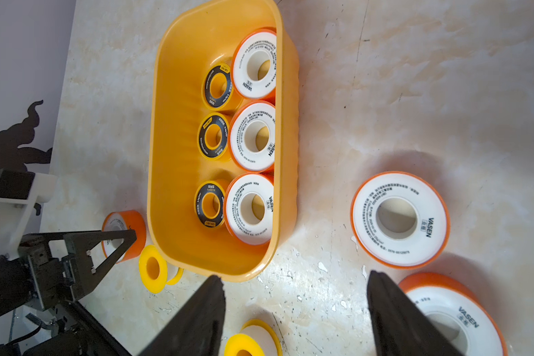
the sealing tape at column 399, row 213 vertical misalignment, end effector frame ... 4.5 cm down
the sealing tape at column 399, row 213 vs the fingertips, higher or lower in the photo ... Higher
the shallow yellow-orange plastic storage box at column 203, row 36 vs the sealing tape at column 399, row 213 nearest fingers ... The sealing tape
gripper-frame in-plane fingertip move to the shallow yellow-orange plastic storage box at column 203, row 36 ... 11.2 cm to the left; 8.7 cm up
